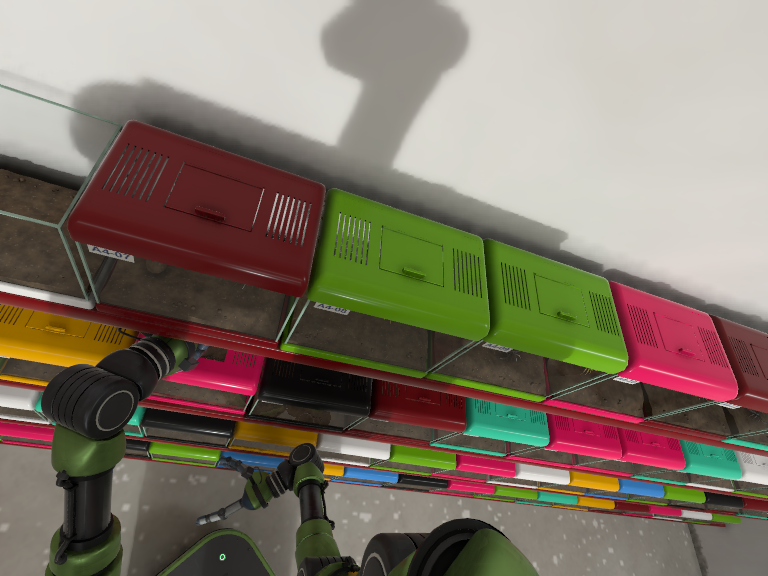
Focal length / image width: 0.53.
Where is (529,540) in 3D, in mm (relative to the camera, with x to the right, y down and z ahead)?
(754, 1308, 2168)

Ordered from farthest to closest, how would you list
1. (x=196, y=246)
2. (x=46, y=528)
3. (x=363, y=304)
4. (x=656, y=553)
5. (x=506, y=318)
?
(x=656, y=553)
(x=46, y=528)
(x=506, y=318)
(x=363, y=304)
(x=196, y=246)

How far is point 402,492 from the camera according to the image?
203.1 cm

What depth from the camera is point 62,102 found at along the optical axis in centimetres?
45.8

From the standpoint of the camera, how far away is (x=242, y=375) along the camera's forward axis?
0.767m

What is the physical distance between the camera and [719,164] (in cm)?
47.7

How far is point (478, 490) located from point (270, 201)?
5.501 feet

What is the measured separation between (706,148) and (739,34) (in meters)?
0.128

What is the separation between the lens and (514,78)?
0.406 metres

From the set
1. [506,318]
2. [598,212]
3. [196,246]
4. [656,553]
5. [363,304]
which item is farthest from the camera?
[656,553]

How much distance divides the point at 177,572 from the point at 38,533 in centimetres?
55.2

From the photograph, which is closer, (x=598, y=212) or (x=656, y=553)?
(x=598, y=212)

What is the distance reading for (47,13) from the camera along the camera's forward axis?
0.379 m

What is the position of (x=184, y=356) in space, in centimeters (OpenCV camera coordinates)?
(-28.7, 9.9, 60.2)

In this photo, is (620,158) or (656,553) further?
(656,553)

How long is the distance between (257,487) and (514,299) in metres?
0.806

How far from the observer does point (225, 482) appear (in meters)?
1.763

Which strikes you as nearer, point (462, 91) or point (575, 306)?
point (462, 91)

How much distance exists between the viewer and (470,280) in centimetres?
51.9

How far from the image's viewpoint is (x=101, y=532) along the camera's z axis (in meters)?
0.538

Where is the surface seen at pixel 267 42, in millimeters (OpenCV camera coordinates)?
(-109, -229, 390)

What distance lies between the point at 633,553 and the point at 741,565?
575 millimetres

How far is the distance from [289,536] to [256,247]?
174.5 cm
